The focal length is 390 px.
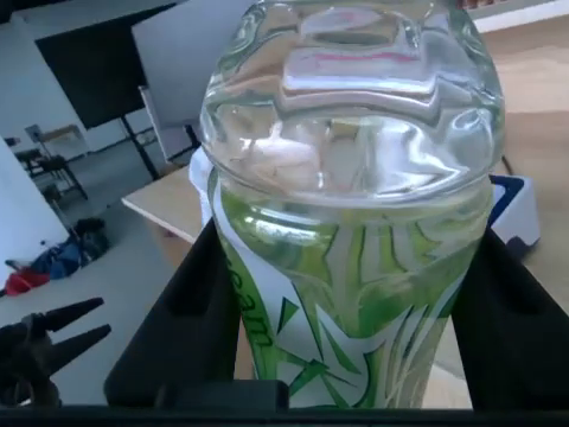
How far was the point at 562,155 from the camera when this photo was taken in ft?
1.408

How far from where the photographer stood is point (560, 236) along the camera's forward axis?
32.3cm

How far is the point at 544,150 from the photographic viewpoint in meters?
0.455

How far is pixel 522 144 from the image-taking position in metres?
0.493

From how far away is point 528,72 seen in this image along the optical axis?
541 mm
